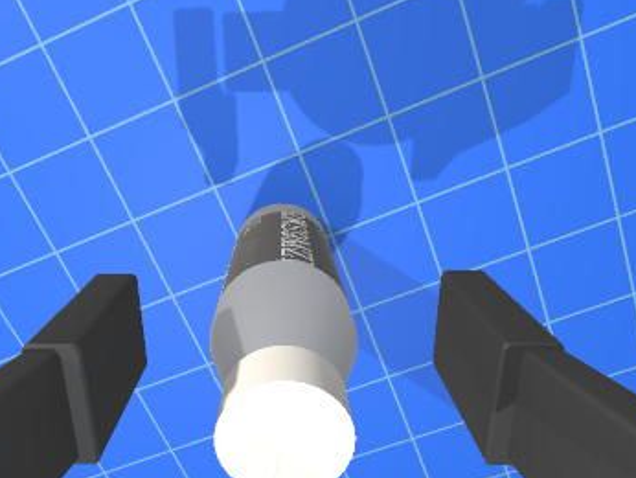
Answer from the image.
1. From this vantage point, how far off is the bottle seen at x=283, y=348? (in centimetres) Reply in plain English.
In camera coordinates, the bottle seen at x=283, y=348 has a depth of 10.0 centimetres.
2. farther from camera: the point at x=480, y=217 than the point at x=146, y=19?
yes
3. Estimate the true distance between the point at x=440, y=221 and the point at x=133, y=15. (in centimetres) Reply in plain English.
Taking depth into account, the point at x=440, y=221 and the point at x=133, y=15 are 16.4 centimetres apart.
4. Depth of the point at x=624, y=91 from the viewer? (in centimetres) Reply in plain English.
From where the picture was taken, the point at x=624, y=91 is about 19.8 centimetres away.
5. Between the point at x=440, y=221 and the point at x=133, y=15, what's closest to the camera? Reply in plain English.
Of the point at x=440, y=221 and the point at x=133, y=15, nearest the camera position is the point at x=133, y=15.
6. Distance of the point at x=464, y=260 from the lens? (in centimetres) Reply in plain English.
Relative to the camera, the point at x=464, y=260 sits at a depth of 21.8 centimetres.
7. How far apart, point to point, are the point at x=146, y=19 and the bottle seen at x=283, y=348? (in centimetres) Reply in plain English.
The point at x=146, y=19 and the bottle seen at x=283, y=348 are 15.1 centimetres apart.
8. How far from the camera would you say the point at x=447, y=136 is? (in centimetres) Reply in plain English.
The depth of the point at x=447, y=136 is 19.8 centimetres.
